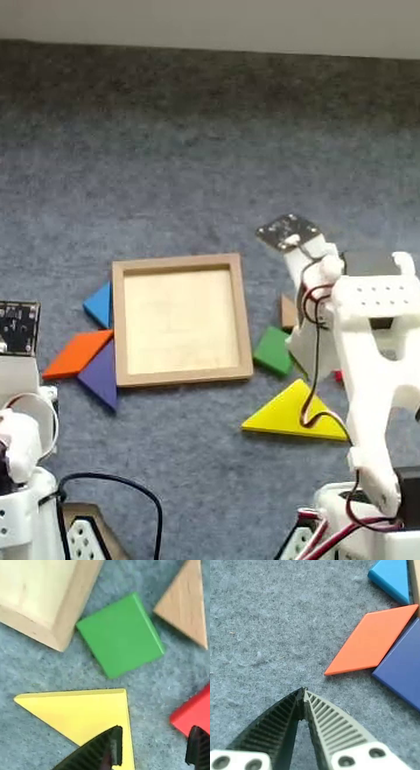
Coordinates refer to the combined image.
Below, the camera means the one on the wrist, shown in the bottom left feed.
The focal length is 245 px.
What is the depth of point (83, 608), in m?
0.126
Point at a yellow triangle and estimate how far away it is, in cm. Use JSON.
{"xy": [87, 711], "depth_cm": 14.9}
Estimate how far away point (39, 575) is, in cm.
12.2
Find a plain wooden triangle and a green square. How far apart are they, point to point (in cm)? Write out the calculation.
Plain wooden triangle: at (187, 602), depth ≈ 11.7 cm
Green square: at (120, 634), depth ≈ 12.6 cm
Gap across the image ≈ 3.5 cm
Depth gap = 12.6 − 11.7 = 0.9 cm
Total distance = √(gap across the image² + depth gap²) = √(3.5² + 0.9²) = 3.6 cm
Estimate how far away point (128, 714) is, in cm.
15.4
